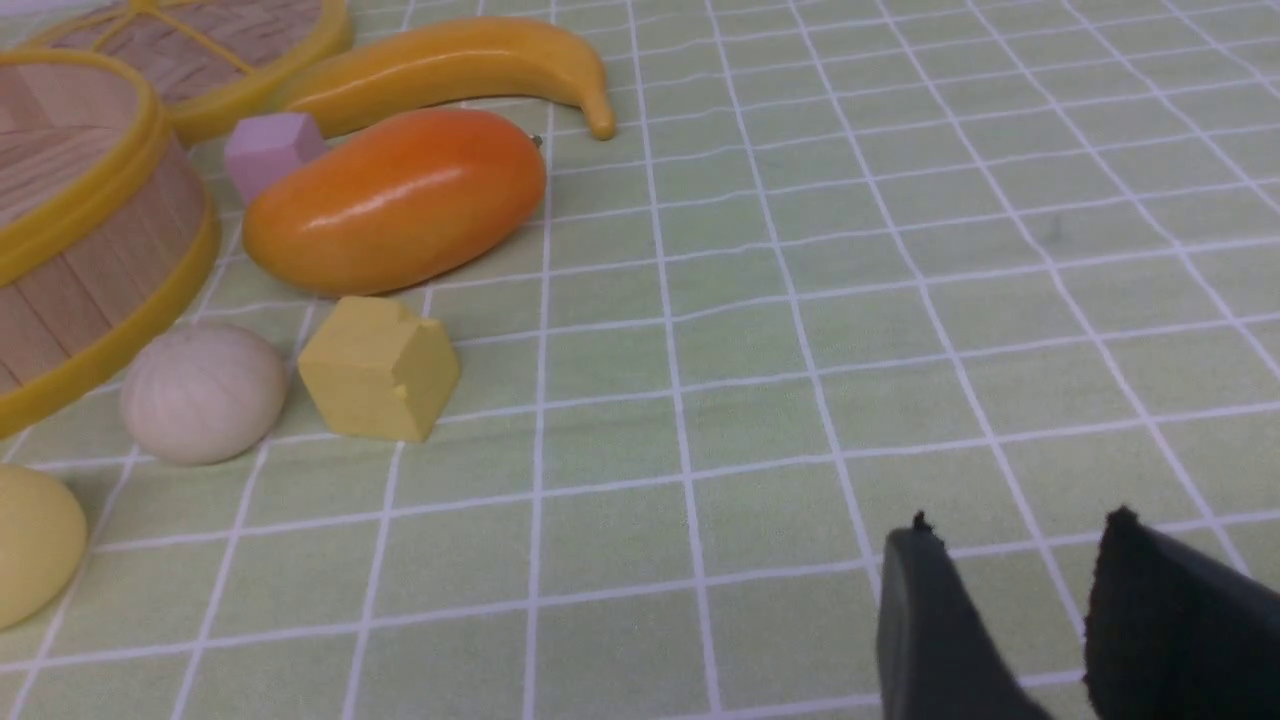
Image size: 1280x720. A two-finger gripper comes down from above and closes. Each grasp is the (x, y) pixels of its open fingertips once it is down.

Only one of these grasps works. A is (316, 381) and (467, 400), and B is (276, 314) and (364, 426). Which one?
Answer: A

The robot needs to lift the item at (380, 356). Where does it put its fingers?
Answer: [[342, 470], [484, 330]]

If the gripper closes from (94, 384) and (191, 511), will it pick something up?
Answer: No

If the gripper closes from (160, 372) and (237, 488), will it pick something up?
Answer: Yes

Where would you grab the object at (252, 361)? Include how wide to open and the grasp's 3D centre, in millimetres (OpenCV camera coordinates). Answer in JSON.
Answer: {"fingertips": [[206, 505], [309, 332]], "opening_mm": 80, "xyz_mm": [-134, 12, 309]}

